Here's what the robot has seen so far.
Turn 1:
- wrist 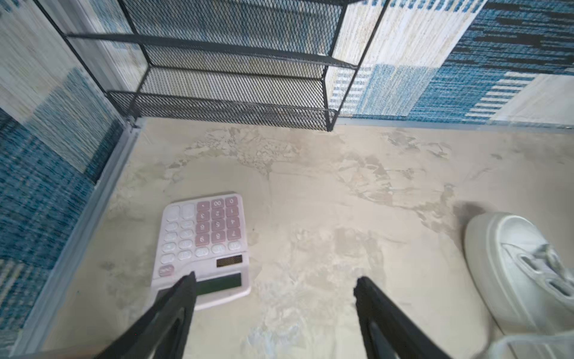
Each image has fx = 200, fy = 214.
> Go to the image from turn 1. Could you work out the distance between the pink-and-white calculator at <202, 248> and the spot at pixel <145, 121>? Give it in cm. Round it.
29
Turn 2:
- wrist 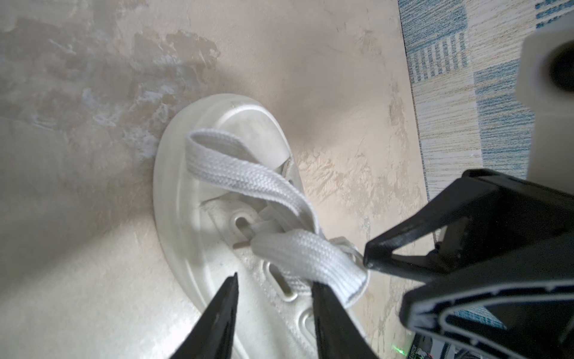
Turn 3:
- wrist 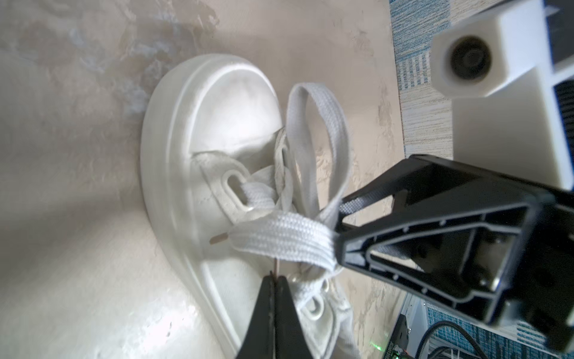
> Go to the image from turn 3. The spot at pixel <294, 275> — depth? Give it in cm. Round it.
10
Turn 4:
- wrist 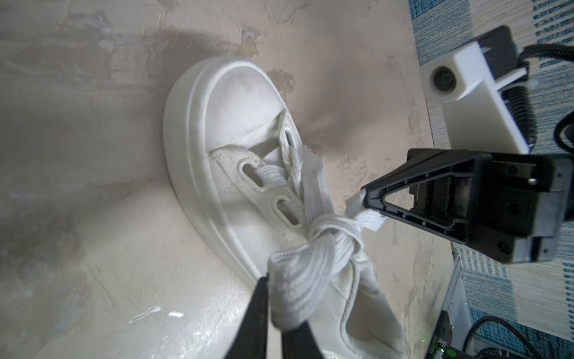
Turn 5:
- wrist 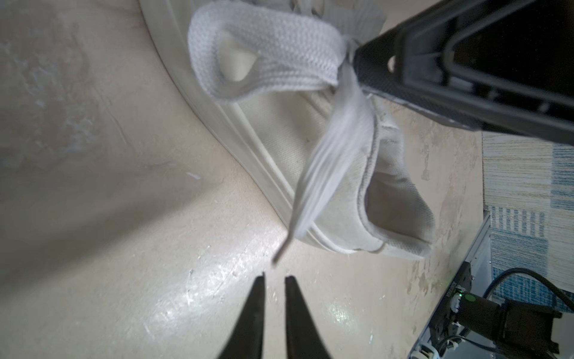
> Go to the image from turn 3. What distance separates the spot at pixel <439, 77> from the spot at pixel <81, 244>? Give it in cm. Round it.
21
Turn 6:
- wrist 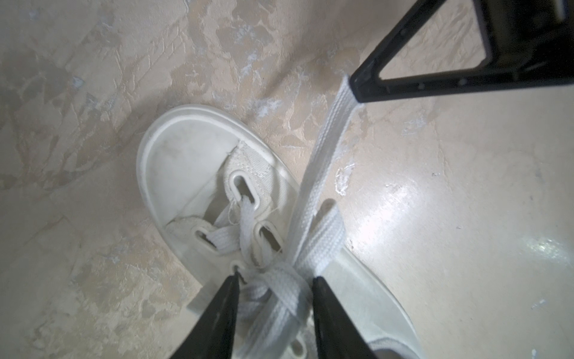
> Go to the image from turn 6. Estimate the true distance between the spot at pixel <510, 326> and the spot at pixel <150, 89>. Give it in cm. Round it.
39
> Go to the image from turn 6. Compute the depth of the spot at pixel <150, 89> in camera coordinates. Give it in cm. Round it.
16
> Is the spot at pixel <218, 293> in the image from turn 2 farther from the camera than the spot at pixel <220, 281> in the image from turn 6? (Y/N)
N
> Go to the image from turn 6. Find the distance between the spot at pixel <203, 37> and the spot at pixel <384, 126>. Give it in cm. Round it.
17
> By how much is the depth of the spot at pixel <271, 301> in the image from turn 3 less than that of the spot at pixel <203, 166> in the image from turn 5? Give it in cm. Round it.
6
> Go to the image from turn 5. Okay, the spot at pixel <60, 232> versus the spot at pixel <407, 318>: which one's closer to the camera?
spot at pixel <60, 232>
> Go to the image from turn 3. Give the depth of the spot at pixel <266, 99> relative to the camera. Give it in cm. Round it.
12
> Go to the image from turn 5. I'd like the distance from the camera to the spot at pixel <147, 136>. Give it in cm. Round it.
12
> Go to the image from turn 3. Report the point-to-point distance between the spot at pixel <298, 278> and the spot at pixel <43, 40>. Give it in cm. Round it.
16
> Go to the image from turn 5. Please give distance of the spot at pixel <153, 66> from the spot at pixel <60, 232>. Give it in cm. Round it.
10
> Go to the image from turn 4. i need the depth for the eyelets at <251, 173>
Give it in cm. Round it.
15
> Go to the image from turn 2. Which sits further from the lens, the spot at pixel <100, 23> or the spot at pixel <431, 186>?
spot at pixel <431, 186>
